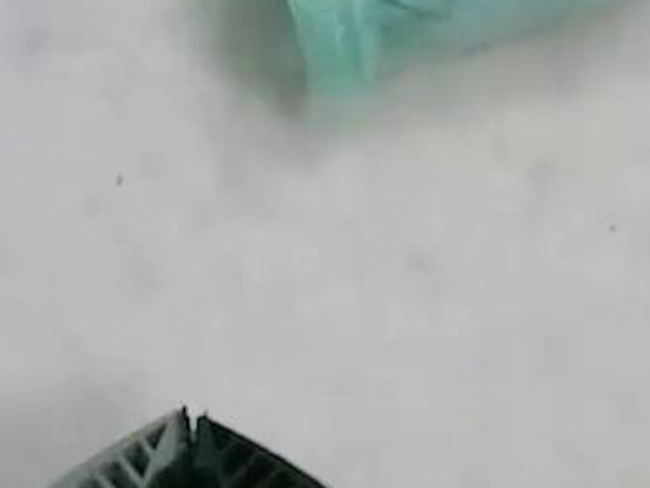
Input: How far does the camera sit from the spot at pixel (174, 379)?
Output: 14.1 cm
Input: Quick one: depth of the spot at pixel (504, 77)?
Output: 15.2 cm
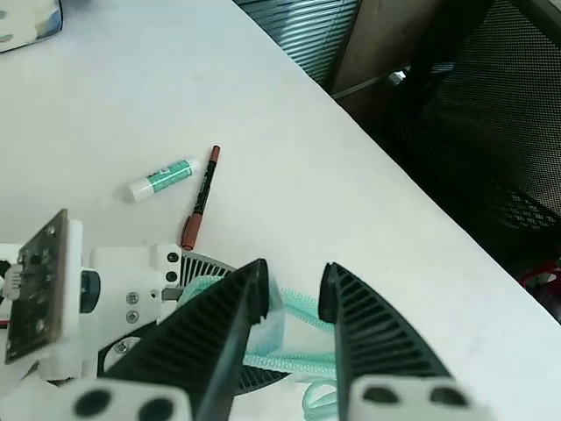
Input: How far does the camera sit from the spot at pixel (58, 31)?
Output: 44.9 cm
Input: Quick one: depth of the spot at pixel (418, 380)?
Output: 7.9 cm
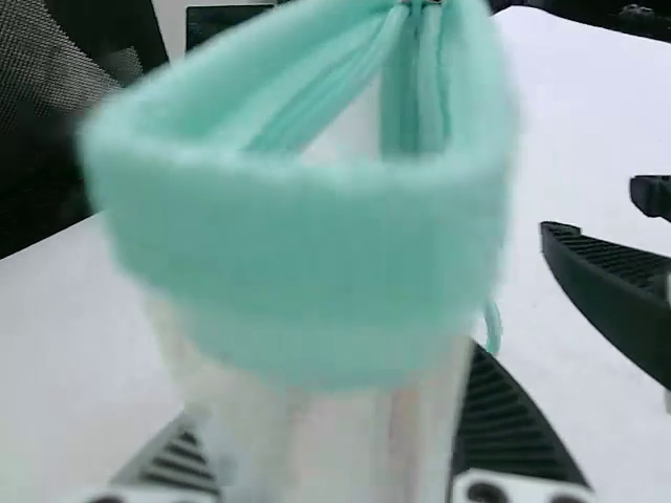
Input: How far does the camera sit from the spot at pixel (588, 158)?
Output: 40.1 cm
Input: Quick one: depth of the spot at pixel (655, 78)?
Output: 47.7 cm
